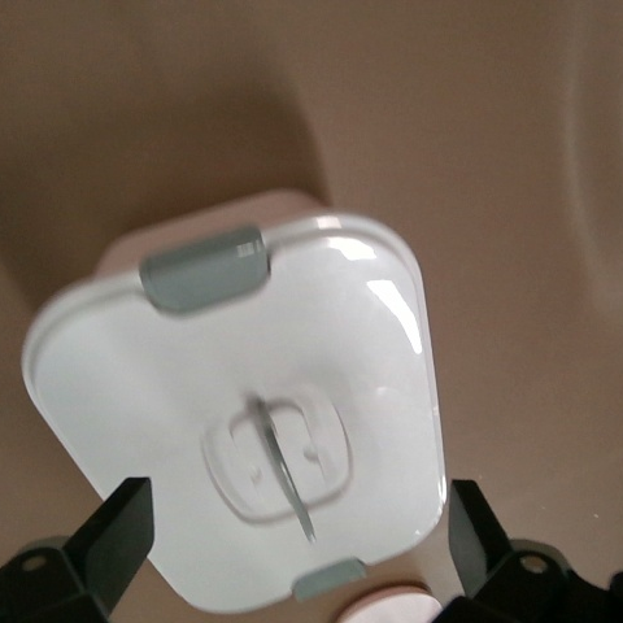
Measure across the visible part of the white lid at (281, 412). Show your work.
True size ≈ 23.5 cm
Edges: (83, 471), (432, 368)
Size in the image = sqrt((432 - 83)^2 + (471 - 368)^2) = 364 px
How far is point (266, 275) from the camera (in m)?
0.27
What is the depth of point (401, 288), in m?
0.30
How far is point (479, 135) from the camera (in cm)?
42.9
